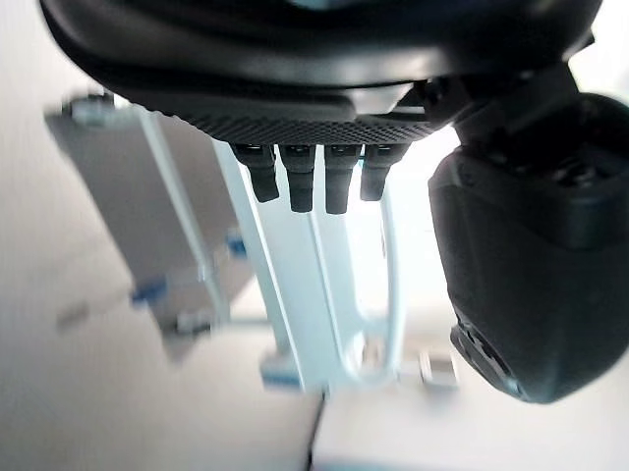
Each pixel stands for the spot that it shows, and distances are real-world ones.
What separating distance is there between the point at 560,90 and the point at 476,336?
53 mm

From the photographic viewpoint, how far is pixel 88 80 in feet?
1.793

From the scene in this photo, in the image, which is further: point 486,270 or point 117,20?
point 486,270

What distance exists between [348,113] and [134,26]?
3.3 centimetres

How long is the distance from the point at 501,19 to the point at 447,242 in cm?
4.1

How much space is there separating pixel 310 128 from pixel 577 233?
52 millimetres

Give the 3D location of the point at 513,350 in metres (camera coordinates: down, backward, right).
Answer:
(0.022, -0.062, 0.038)

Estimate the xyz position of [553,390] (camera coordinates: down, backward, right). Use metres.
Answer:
(0.028, -0.059, 0.044)

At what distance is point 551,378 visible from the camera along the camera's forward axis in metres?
0.057

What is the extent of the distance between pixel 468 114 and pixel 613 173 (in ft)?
0.074

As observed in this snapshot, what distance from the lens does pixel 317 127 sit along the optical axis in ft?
0.211

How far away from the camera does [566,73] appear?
0.143 feet

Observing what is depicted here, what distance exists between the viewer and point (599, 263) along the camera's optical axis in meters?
0.046

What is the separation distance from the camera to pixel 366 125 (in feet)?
0.216

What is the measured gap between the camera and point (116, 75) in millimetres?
46

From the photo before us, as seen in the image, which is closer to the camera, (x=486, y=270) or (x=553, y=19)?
(x=553, y=19)

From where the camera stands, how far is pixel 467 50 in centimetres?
4.0

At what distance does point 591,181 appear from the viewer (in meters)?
0.043

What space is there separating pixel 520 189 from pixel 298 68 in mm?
40

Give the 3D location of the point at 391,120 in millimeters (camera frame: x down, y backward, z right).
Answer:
(-26, -62, 13)

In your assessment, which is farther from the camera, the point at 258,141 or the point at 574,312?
the point at 258,141
